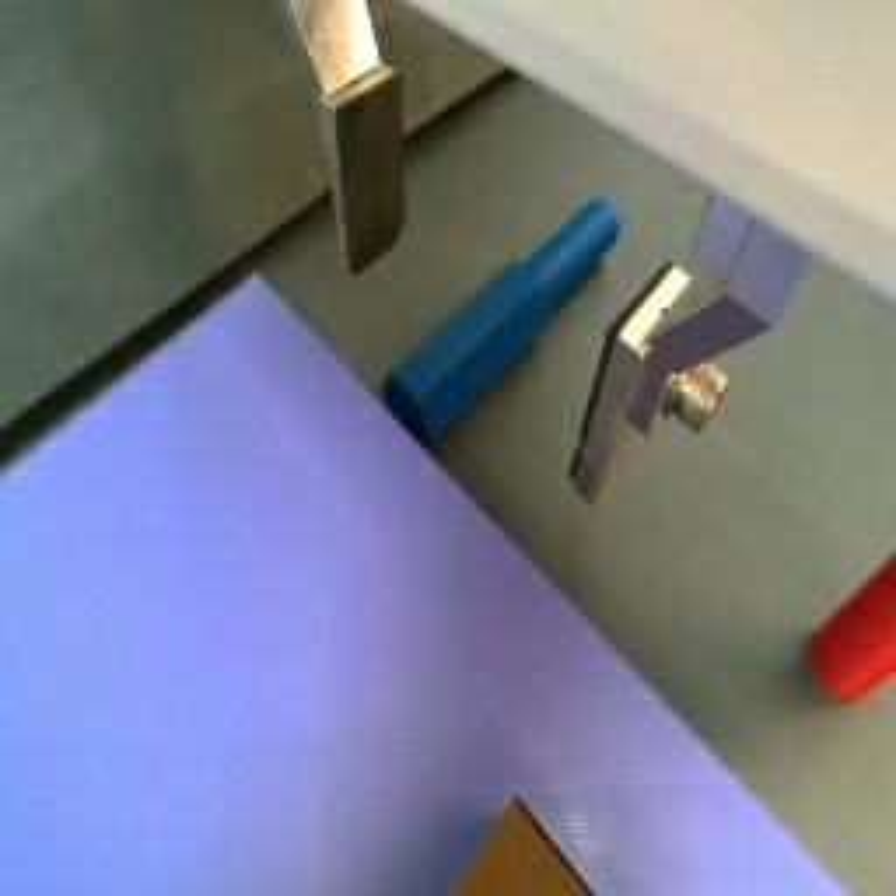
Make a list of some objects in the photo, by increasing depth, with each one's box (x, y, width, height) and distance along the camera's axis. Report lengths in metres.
1. purple box: [0, 280, 840, 616], 0.089 m
2. red cylinder: [808, 553, 88, 147], 0.126 m
3. blue plastic peg: [382, 200, 238, 244], 0.170 m

